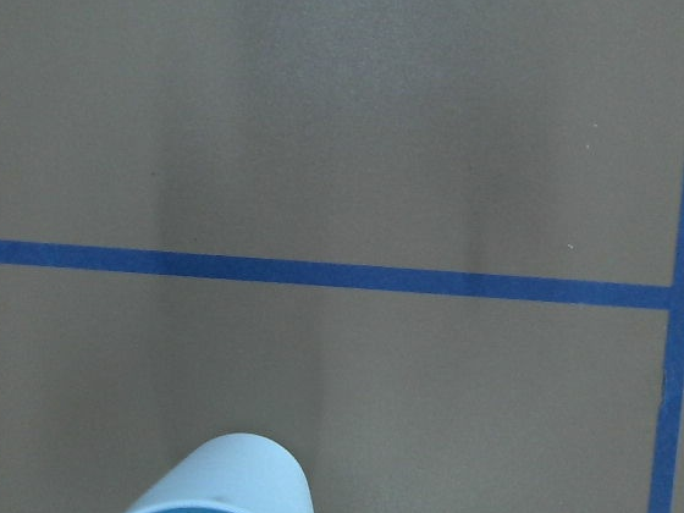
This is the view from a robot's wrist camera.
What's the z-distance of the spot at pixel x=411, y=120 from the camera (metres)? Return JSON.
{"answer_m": 0.234}

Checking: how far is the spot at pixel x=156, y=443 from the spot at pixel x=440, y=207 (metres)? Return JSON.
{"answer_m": 0.157}

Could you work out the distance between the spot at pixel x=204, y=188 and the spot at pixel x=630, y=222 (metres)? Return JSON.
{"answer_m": 0.179}

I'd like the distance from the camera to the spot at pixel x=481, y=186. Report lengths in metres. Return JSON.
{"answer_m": 0.236}

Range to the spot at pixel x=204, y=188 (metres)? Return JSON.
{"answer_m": 0.234}

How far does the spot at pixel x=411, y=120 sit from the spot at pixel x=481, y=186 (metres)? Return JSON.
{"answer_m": 0.040}

